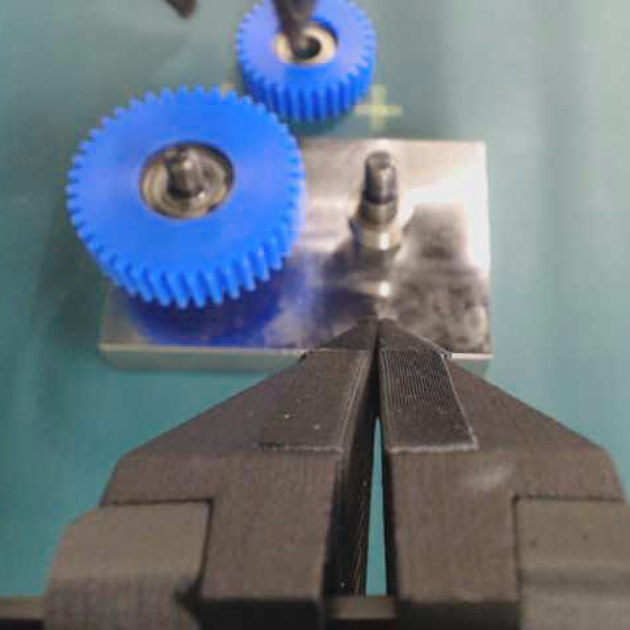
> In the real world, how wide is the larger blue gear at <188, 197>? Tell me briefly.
3.1 inches, roughly.
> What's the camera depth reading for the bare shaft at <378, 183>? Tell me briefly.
Its depth is about 10.6 inches.
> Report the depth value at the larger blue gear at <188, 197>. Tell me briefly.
11.0 inches from the camera.
